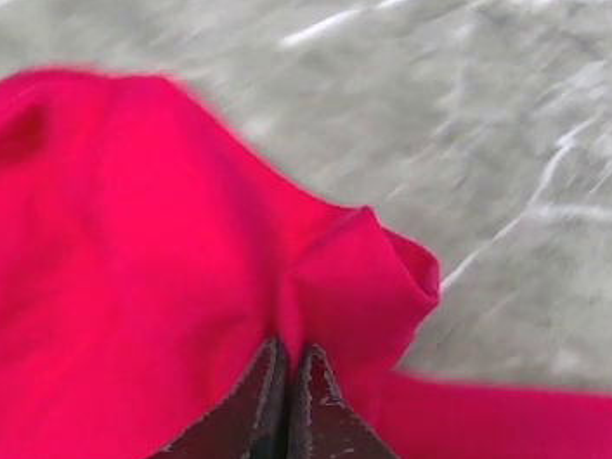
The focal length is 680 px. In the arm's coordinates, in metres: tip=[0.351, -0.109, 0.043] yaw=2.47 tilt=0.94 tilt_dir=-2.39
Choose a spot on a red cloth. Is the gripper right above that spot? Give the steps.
Red cloth: pixel (58, 283)
Where the gripper would land: (279, 350)
Gap right in the picture ≈ -0.056 m
Gap up in the picture ≈ 0.017 m
Picture right, in the arm's axes = (cos(yaw), sin(yaw)) = (cos(2.47), sin(2.47)) = (-0.783, 0.622)
Picture up, in the arm's axes = (-sin(yaw), cos(yaw)) = (-0.622, -0.783)
Move = gap right · picture right + gap up · picture up = -0.056 · (-0.783, 0.622) + 0.017 · (-0.622, -0.783) = (0.033, -0.048) m
New position = tip + move = (0.351, -0.109) + (0.033, -0.048) = (0.384, -0.157) m
Distance to move = √(0.033² + (-0.048)²) = 0.058 m
Lined up (within 0.02 m)? 0.058 ≥ 0.02, so no
